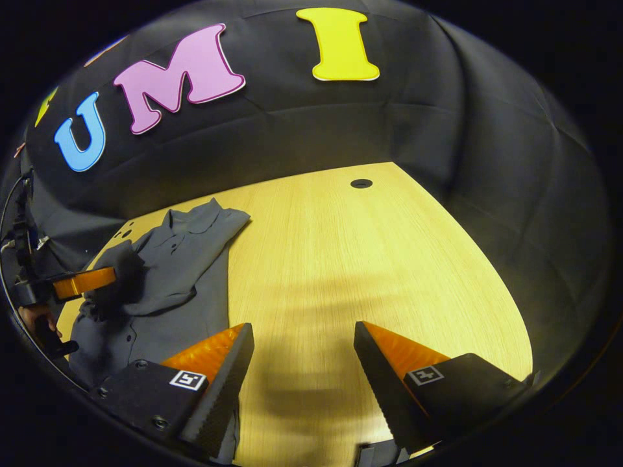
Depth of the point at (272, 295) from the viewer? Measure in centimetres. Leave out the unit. 26.1
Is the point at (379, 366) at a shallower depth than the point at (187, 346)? Yes
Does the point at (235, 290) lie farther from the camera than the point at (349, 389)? Yes
